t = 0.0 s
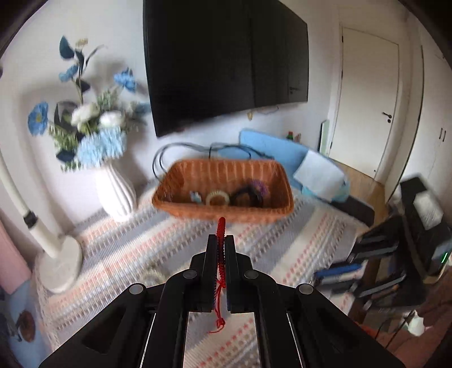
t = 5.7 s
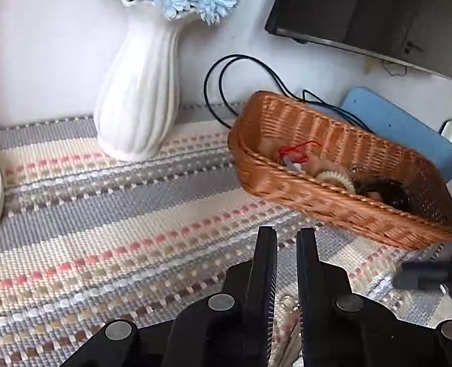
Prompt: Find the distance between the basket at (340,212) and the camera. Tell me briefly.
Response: Roughly 0.341 metres.

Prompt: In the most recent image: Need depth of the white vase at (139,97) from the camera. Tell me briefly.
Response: About 0.304 metres.

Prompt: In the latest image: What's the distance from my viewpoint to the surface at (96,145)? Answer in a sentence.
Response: The camera is 0.358 metres from the surface at (96,145).

